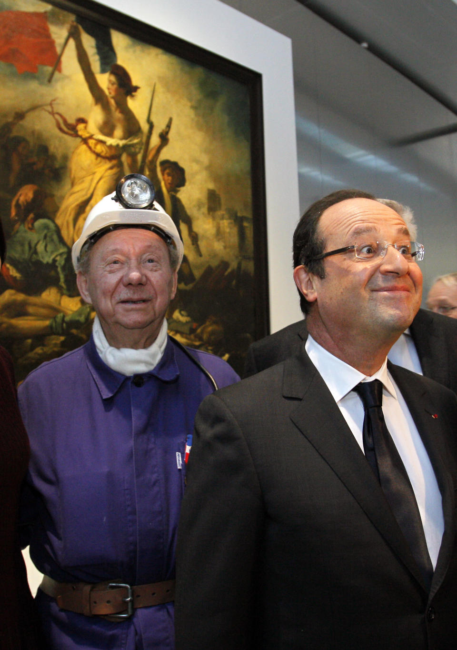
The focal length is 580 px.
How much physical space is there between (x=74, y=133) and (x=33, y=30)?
0.67 meters

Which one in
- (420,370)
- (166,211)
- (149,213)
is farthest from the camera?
(166,211)

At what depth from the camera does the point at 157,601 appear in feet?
6.73

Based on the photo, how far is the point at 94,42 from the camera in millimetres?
4113

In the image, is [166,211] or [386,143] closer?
[166,211]

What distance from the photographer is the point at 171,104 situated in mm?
4652

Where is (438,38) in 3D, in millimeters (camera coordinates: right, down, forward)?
(3029, -4124, 8320)

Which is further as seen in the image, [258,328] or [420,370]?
[258,328]

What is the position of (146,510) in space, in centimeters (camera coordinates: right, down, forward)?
(-30, 67, 208)

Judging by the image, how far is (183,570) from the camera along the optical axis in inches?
68.9

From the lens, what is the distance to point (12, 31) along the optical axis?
12.0 feet

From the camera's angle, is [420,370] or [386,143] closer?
[420,370]

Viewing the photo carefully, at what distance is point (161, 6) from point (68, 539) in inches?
162

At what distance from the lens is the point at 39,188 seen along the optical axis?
3.76m

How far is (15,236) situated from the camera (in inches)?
143

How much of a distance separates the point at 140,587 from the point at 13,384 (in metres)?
0.93

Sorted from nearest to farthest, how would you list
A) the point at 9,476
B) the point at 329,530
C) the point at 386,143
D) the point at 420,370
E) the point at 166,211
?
the point at 329,530, the point at 9,476, the point at 420,370, the point at 166,211, the point at 386,143

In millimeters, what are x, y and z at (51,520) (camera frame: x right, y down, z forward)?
(-650, 715, 2115)

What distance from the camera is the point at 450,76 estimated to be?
9.41m

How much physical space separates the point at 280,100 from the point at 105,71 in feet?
6.36

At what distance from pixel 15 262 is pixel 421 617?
3.00 metres

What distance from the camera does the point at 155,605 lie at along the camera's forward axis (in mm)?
2051

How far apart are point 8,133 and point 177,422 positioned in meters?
2.37
